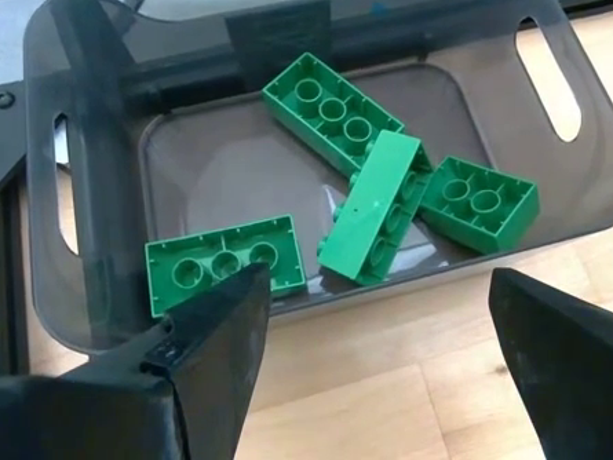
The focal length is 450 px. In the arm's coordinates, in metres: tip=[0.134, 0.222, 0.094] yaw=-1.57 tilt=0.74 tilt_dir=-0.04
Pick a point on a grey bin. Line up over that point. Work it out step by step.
Grey bin: pixel (77, 130)
Going straight down, the gripper lands at: (357, 344)
Gap right in the picture ≈ -0.123 m
Gap up in the picture ≈ 0.083 m
Picture right, in the arm's axes = (cos(yaw), sin(yaw)) = (cos(-1.57), sin(-1.57)) = (0.001, -1.000)
Picture up, in the arm's axes = (-sin(yaw), cos(yaw)) = (1.000, 0.001)
Move = gap right × picture right + gap up × picture up = -0.123 × (0.001, -1.000) + 0.083 × (1.000, 0.001) = (0.083, 0.123) m
Target = tip + move = (0.134, 0.222) + (0.083, 0.123) = (0.217, 0.345) m
Distance to move = √(0.083² + 0.123²) = 0.148 m
Lined up before moving (within 0.02 m)? 0.148 ≥ 0.02, so no
